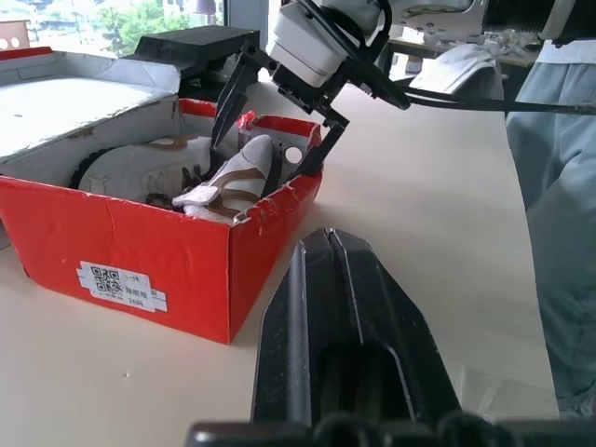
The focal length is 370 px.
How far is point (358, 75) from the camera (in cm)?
20.6
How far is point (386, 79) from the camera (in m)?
0.208
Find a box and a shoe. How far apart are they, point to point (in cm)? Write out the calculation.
Box: pixel (199, 272), depth ≈ 16.2 cm
Shoe: pixel (137, 172), depth ≈ 22.3 cm
Gap across the image ≈ 7.6 cm
Depth gap = 22.3 − 16.2 = 6.1 cm
Straight-line distance = √(gap across the image² + depth gap²) = √(7.6² + 6.1²) = 9.7 cm
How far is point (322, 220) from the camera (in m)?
0.288
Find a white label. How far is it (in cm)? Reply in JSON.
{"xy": [115, 284], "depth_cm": 18.2}
